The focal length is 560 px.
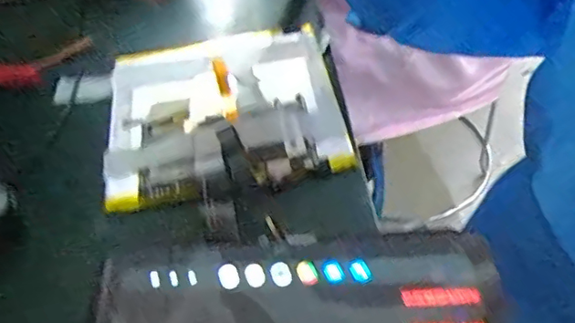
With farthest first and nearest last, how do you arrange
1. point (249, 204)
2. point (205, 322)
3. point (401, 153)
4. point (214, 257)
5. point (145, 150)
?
point (401, 153) > point (145, 150) > point (249, 204) > point (214, 257) > point (205, 322)

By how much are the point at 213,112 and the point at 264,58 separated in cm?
5.4

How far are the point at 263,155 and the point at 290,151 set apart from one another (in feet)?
0.05

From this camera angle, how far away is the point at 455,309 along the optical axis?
7.89 inches

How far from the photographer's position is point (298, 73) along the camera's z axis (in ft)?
1.09

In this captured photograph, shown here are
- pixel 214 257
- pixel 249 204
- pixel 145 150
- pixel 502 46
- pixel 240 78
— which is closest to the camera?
pixel 214 257

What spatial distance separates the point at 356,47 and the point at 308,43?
37.8cm

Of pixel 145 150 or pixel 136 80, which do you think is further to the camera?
pixel 136 80

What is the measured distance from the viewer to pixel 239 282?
0.21 metres

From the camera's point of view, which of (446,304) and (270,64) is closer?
(446,304)

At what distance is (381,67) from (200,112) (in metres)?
0.47

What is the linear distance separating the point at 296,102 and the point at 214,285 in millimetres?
134

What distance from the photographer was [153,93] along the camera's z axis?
33.4 centimetres

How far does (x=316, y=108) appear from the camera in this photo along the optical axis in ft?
1.02

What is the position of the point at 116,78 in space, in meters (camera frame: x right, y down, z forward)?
(-0.106, -0.051, 0.347)

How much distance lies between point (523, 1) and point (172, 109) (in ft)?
0.76

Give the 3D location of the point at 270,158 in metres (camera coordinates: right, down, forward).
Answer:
(-0.009, -0.002, 0.287)

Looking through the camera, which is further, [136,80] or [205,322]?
[136,80]

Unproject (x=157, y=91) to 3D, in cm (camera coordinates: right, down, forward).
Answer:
(-7.8, -4.2, 33.4)

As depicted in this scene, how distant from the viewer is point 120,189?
28.6cm

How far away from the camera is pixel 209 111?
32.0cm

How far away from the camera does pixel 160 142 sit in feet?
0.99

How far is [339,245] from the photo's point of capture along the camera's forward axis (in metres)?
0.23
